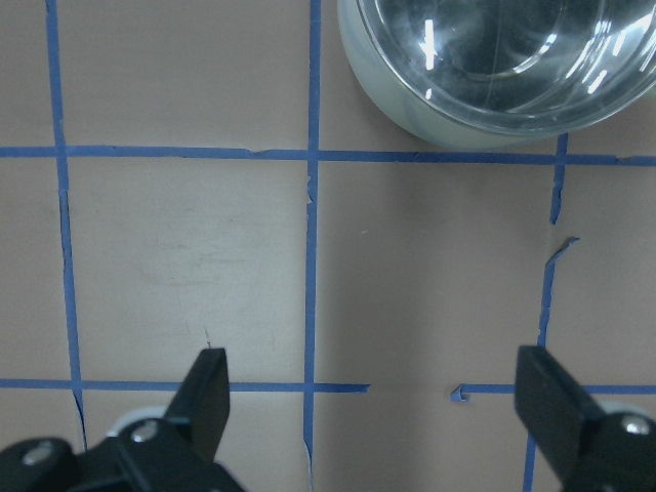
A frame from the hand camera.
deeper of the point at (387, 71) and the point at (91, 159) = the point at (91, 159)
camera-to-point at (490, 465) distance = 20.5 in
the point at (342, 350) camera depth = 19.5 in
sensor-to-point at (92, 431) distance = 20.0 in
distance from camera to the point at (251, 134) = 18.1 in
